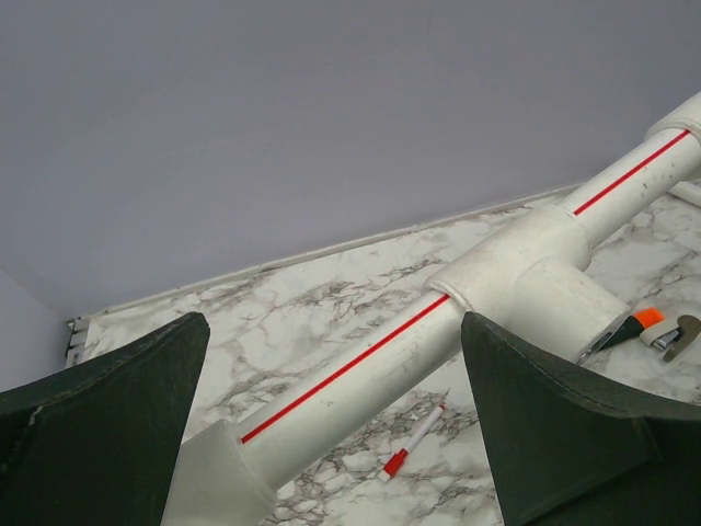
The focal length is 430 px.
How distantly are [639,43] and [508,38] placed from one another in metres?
0.201

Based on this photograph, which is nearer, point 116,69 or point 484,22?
point 116,69

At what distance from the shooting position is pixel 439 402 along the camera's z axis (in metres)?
0.528

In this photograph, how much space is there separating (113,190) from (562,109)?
648mm

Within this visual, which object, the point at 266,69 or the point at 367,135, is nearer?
the point at 266,69

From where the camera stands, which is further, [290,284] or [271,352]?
[290,284]

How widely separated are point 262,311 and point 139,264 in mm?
210

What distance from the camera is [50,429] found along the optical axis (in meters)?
0.073

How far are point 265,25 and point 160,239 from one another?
34.6cm

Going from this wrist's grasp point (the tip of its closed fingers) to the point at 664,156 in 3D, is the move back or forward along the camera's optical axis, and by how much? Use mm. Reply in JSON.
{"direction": "forward", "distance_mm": 41}

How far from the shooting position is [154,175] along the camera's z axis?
1.865 ft

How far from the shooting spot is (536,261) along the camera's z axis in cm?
15.7

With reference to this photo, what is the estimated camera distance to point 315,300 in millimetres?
661

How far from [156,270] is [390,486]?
48.1 cm

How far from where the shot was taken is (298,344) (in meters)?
0.614

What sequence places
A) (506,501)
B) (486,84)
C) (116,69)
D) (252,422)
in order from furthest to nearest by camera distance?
(486,84), (116,69), (252,422), (506,501)

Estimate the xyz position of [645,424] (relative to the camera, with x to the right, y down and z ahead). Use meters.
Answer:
(0.039, 0.021, 0.056)

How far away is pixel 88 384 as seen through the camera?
0.086 m

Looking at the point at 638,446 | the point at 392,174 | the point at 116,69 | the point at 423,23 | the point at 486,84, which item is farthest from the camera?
the point at 392,174

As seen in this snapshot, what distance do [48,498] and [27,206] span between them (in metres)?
0.627

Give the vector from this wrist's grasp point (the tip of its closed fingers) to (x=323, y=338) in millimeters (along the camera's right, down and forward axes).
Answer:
(-37, 81, 466)

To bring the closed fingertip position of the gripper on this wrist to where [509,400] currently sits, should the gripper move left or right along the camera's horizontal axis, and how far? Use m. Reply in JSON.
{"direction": "right", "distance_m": 0.045}

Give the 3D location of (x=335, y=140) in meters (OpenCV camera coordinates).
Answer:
(-0.025, -0.175, 0.589)

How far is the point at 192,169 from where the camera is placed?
0.573 meters

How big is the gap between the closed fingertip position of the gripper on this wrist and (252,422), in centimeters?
4.2

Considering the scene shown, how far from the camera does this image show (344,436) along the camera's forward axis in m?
0.138

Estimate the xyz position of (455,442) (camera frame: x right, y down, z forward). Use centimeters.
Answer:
(11.7, 20.2, 49.6)
